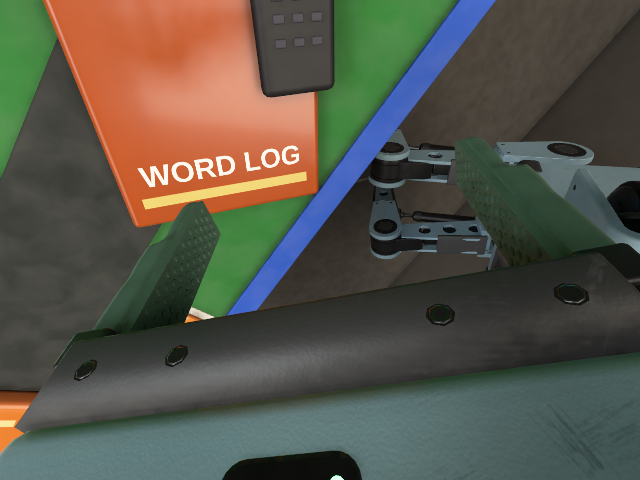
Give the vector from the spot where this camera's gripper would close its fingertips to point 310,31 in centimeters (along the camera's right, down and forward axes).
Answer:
(-1.1, -15.2, 13.2)

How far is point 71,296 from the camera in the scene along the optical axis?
37.0cm

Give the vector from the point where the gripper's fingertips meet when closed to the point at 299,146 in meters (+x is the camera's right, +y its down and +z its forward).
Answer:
(-0.024, -0.076, 0.204)

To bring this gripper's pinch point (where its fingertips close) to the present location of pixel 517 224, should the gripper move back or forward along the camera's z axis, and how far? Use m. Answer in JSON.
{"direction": "back", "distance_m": 0.058}

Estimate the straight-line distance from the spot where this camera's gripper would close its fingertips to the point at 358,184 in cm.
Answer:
124.7

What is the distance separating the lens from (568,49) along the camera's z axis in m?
1.371

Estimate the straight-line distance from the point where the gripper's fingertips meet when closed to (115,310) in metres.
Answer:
0.092

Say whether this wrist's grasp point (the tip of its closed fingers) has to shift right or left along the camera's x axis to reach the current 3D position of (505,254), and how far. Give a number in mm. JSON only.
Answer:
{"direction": "right", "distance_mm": 55}

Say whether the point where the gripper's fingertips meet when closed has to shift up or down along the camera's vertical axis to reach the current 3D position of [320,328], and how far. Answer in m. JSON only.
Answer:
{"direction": "down", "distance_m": 0.038}

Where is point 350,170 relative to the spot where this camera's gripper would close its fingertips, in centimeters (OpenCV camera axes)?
(3.3, -6.1, 25.3)

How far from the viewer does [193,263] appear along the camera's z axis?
136 mm

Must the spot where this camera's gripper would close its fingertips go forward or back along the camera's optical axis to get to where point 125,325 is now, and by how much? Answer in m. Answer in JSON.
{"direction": "back", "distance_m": 0.053}

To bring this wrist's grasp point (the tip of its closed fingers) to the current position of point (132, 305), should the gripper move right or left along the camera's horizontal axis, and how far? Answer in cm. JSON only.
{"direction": "left", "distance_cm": 6.0}

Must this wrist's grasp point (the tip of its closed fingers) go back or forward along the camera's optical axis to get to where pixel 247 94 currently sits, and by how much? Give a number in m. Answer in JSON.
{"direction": "forward", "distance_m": 0.157}

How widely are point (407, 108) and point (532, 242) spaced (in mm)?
337

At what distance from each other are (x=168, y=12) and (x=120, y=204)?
0.583ft

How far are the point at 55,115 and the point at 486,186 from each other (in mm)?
327

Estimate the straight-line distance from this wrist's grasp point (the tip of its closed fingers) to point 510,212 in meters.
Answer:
0.076

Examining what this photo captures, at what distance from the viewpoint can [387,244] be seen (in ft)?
3.126

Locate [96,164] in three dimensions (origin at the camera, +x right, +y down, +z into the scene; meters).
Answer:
(-0.202, -0.068, 0.306)
